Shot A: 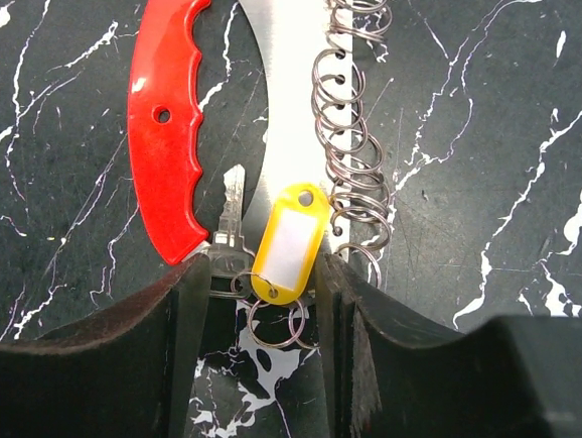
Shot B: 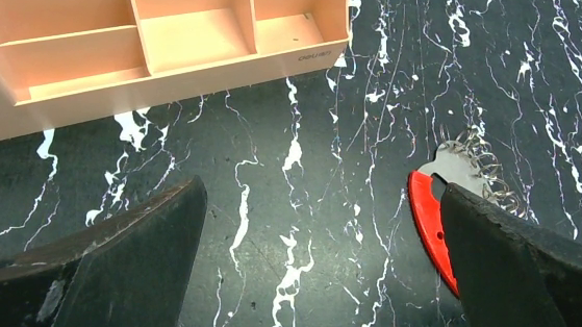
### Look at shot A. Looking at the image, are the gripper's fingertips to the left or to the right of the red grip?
right

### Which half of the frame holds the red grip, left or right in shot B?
right

